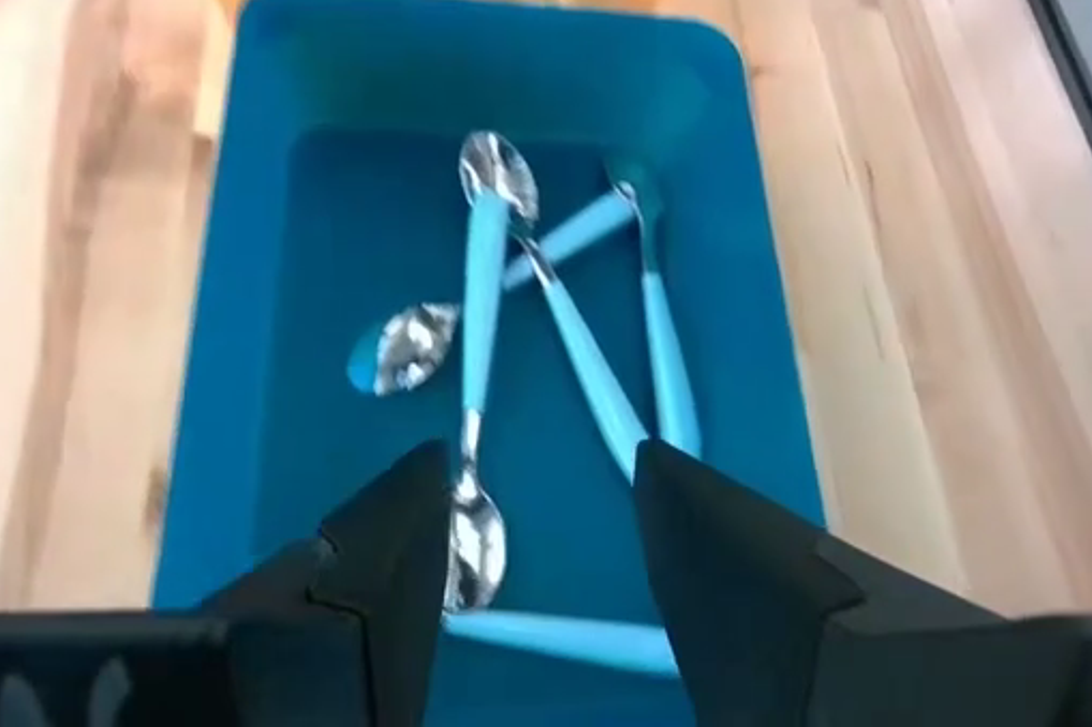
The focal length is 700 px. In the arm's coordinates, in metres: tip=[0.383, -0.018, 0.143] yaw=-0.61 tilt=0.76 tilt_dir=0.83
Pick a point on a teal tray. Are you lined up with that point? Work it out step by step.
Teal tray: pixel (230, 277)
Spot straight below the gripper: (458, 566)
Gap right in the picture: about -0.080 m
Gap up in the picture: about 0.085 m
Picture right, in the arm's axes = (cos(yaw), sin(yaw)) = (cos(-0.61), sin(-0.61)) = (0.820, -0.573)
Picture up, in the arm's axes = (-sin(yaw), cos(yaw)) = (0.573, 0.820)
Move = gap right * picture right + gap up * picture up = -0.080 * (0.820, -0.573) + 0.085 * (0.573, 0.820) = (-0.017, 0.116) m
Goal = tip + move = (0.383, -0.018) + (-0.017, 0.116) = (0.366, 0.098) m
Length of the move = sqrt((-0.017)^2 + 0.116^2) = 0.117 m
Lined up (within 0.02 m)? 0.117 >= 0.02, so no
